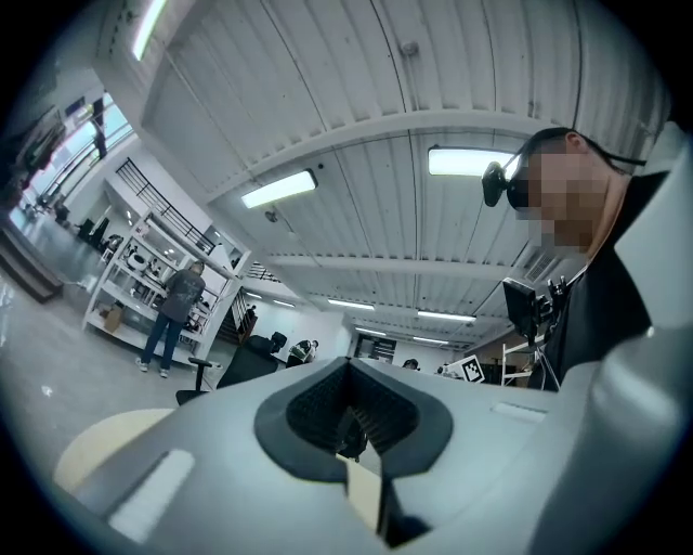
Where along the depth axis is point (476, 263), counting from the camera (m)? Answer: The camera sees point (476, 263) at a depth of 2.114 meters.
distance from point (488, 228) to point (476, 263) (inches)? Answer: The vector from point (488, 228) to point (476, 263) has a length of 28.9 inches.
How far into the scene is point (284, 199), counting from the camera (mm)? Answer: From the lens, point (284, 199) is about 2213 millimeters away.
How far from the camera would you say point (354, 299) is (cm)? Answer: Seen from the camera, point (354, 299) lies at a depth of 483.5 centimeters.
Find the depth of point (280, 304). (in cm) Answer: Point (280, 304) sits 678.9 centimeters from the camera.
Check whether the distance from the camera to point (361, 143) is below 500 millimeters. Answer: No
